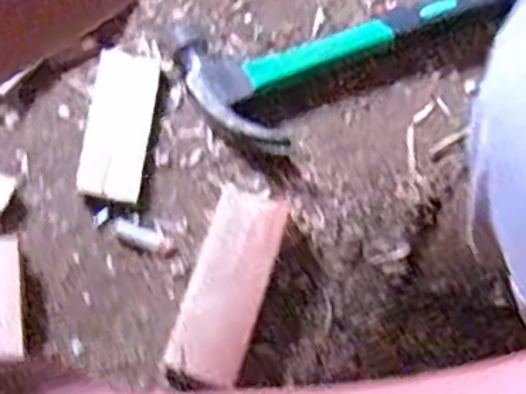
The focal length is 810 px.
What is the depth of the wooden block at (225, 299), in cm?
42.4
